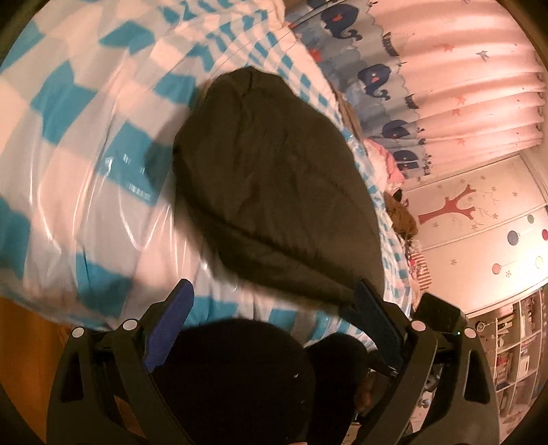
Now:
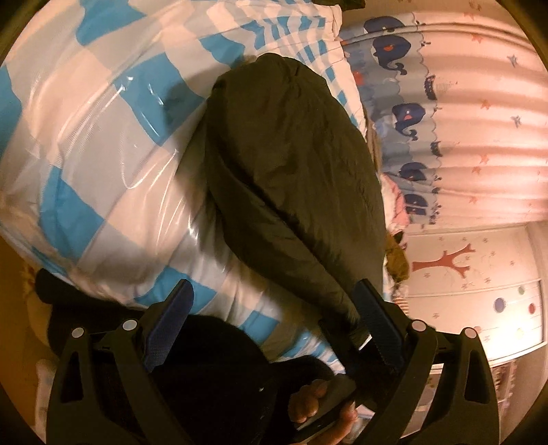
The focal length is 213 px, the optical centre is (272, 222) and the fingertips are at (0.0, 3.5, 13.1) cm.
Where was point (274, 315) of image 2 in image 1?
[292, 308]
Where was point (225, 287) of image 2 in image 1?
[242, 298]
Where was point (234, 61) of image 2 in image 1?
[190, 96]
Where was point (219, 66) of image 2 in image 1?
[178, 109]
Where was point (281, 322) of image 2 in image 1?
[299, 312]
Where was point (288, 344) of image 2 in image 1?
[313, 327]
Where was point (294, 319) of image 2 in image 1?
[311, 307]
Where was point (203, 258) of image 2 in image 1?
[218, 282]
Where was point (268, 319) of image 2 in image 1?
[287, 312]
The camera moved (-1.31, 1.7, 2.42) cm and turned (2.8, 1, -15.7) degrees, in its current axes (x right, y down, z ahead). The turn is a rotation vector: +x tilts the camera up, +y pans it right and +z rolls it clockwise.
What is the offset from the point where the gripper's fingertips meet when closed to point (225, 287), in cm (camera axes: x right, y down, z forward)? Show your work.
Match in image 1: (242, 298)
Lens distortion: too large to triangulate
Depth by eye ≈ 15.7 cm
Right of the camera ≈ -3.7 cm
Down from the camera ≈ 5.0 cm
From the fingertips = (right, down, depth) − fingertips = (-3.7, 5.0, 15.7) − (0.0, 3.5, 13.1) = (-3.7, 1.5, 2.6) cm
Between the fingers? no
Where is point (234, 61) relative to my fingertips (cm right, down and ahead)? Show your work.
Match in image 1: (190, 96)
Lens distortion: too large to triangulate
Depth by eye ≈ 16.3 cm
Right of the camera ≈ -3.8 cm
Down from the camera ≈ -16.0 cm
From the fingertips = (right, down, depth) − fingertips = (-3.8, -16.0, 16.3) − (0.0, 3.5, 13.1) = (-3.8, -19.5, 3.2) cm
Between the fingers? no
